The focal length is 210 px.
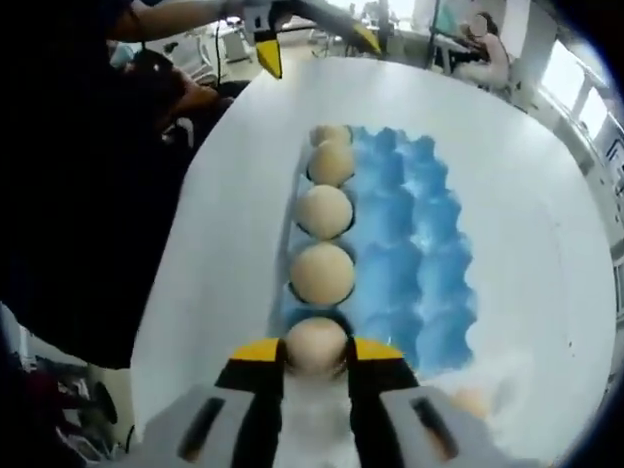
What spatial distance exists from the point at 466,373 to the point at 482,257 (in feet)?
0.38

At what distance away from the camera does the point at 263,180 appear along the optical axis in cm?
22.0

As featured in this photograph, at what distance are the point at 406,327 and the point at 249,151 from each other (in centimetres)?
25.4

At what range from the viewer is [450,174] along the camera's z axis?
207 mm

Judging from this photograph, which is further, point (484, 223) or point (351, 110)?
point (351, 110)

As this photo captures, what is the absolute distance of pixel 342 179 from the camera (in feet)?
0.54

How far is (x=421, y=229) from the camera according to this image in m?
0.15

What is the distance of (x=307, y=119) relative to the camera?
0.882 feet

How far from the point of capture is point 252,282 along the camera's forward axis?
169mm

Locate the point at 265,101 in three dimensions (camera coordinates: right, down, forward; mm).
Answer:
(-83, -235, 313)

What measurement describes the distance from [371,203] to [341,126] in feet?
0.29

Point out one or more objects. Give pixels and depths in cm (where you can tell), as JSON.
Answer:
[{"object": "white tray", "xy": [494, 394]}, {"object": "blue egg tray", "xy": [414, 244], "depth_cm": 13.6}]

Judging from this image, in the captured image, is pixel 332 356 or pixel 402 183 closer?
pixel 332 356

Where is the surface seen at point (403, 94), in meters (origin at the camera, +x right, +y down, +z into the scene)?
(0.169, -0.264, 0.304)

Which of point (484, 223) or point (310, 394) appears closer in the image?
point (310, 394)

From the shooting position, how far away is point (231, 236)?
19.2 centimetres

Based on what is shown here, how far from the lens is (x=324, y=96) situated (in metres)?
0.30

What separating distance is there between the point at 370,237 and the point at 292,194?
0.10 metres
